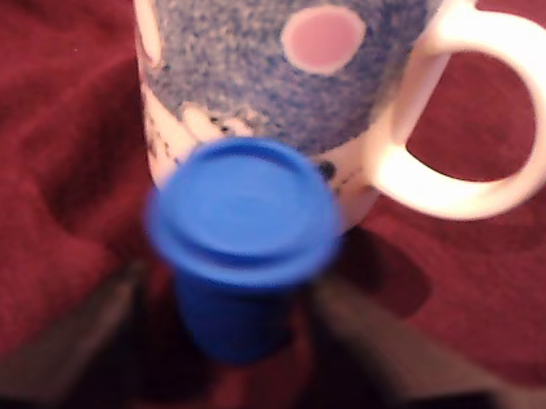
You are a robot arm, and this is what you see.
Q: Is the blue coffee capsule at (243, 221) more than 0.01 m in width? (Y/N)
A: Y.
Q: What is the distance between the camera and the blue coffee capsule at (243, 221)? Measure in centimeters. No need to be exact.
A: 11 cm.
